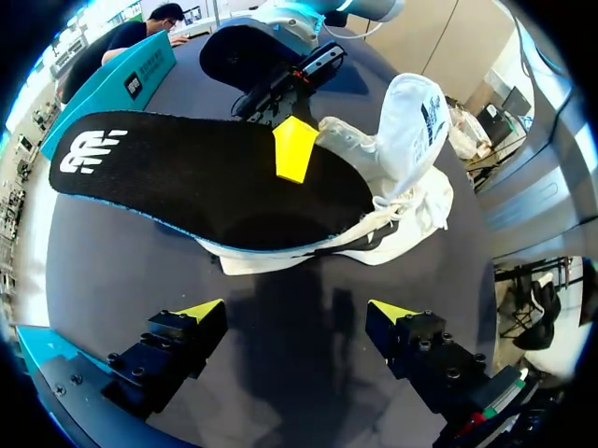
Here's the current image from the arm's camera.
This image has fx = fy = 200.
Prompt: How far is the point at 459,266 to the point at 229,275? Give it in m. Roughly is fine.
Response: Roughly 0.31 m in a straight line.

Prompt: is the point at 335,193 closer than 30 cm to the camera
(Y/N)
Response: Y

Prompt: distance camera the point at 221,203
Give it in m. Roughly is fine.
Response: I'd say 0.09 m.

